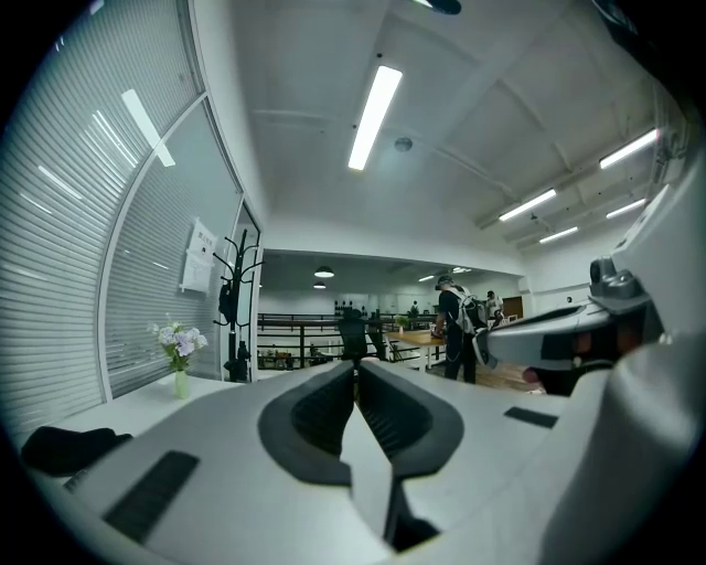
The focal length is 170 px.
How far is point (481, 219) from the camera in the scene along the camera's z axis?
374.5cm

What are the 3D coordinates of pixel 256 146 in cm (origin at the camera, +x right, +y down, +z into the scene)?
(-114.0, -160.2, 148.1)

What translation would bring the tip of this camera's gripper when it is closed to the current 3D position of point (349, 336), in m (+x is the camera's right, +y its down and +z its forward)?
(-0.057, 0.726, 2.161)

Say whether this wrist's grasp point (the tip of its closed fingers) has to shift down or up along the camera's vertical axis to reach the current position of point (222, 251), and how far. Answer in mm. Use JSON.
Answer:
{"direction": "up", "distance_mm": 315}

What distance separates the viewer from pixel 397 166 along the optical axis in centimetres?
251.9

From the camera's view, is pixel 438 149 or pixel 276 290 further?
pixel 276 290

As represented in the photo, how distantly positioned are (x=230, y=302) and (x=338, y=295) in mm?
3902

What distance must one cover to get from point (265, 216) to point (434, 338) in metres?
2.99

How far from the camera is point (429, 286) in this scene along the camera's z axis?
562.2 cm

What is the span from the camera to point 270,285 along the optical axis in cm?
450.7

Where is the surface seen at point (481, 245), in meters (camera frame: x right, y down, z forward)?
(3.467, -0.953, 3.762)

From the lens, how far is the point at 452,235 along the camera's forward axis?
3.51 meters

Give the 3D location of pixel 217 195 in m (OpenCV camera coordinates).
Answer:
(-1.081, -0.684, 1.028)

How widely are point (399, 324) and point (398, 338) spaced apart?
27.7cm

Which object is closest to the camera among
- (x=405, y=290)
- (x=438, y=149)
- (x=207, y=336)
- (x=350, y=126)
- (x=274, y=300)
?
(x=207, y=336)

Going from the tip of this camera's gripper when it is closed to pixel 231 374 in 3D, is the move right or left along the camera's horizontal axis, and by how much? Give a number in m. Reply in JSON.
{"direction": "left", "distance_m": 0.836}

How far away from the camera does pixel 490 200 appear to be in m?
3.02

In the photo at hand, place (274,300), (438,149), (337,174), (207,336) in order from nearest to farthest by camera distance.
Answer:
1. (207,336)
2. (438,149)
3. (337,174)
4. (274,300)

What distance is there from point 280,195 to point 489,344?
3.33 m

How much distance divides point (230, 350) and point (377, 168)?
3.25 m

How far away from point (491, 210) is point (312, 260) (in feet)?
16.97

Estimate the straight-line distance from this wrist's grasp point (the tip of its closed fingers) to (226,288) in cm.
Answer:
128.2

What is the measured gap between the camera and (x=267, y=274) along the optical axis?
4.52 m

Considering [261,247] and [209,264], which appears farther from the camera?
[261,247]

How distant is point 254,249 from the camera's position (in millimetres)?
2184

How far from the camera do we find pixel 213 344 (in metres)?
1.08

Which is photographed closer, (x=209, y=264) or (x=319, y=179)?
(x=209, y=264)
